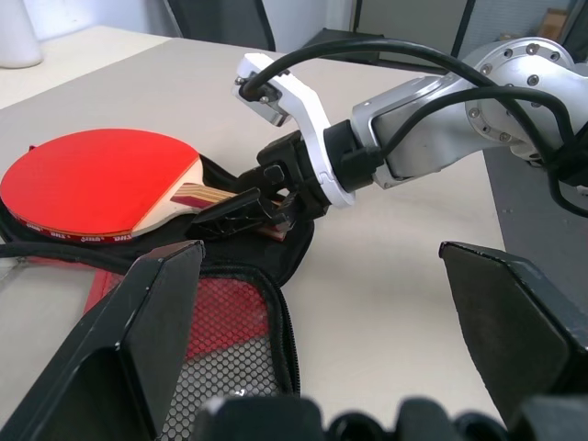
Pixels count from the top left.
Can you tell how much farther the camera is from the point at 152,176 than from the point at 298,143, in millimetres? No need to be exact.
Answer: 74mm
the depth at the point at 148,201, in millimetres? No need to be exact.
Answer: 289mm
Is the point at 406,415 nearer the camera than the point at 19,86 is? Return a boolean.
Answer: true
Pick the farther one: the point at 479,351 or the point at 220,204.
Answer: the point at 220,204
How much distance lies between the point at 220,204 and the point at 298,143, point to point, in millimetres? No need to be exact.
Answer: 69mm
